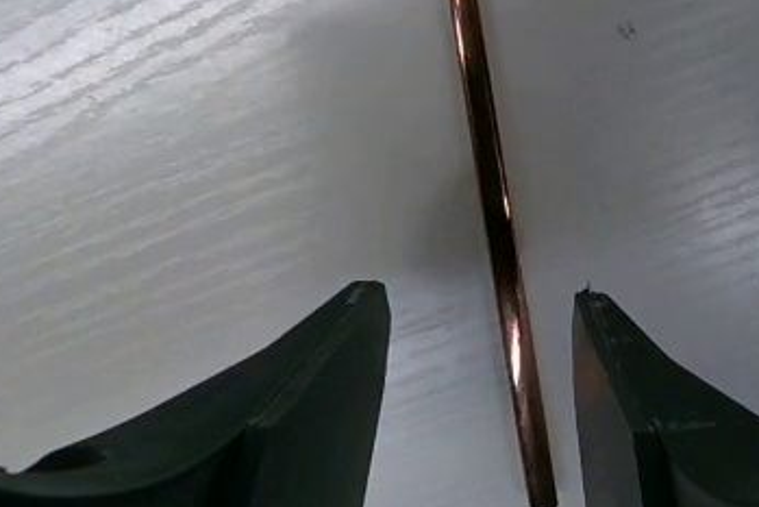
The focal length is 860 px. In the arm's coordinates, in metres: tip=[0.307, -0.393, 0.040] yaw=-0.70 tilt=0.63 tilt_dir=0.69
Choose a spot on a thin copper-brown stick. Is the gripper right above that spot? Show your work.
Thin copper-brown stick: at (518, 349)
Where the gripper would land: (461, 260)
Gap right in the image ≈ 0.012 m
Gap up in the image ≈ -0.020 m
Image right, in the arm's axes = (cos(yaw), sin(yaw)) = (cos(-0.70), sin(-0.70)) = (0.765, -0.644)
Image up, in the arm's axes = (-sin(yaw), cos(yaw)) = (0.644, 0.765)
Move = gap right × image right + gap up × image up = 0.012 × (0.765, -0.644) + (-0.020) × (0.644, 0.765) = (-0.004, -0.023) m
Target = tip + move = (0.307, -0.393) + (-0.004, -0.023) = (0.303, -0.416) m
Length of the move = √((-0.004)² + (-0.023)²) = 0.023 m
Lined up (within 0.02 m)? 0.023 ≥ 0.02, so no
